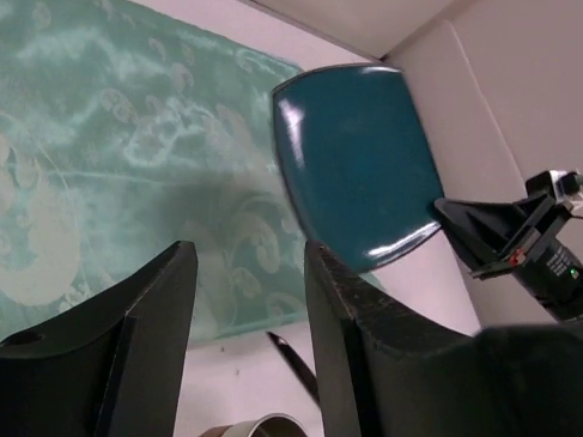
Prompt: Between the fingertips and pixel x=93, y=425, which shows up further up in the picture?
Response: The fingertips.

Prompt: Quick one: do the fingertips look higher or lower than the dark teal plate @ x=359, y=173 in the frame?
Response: Lower.

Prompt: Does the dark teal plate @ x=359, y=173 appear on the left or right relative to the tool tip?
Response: Right.

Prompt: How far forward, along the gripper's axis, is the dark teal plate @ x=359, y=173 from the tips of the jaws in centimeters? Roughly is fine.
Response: 20 centimeters.

